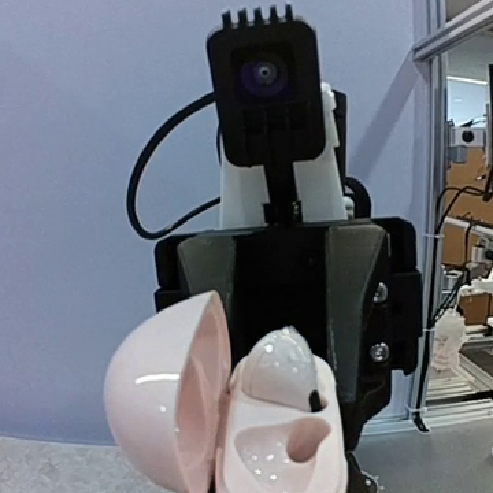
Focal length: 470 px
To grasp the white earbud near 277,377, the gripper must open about 13 mm.
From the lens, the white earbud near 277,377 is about 81 mm away.
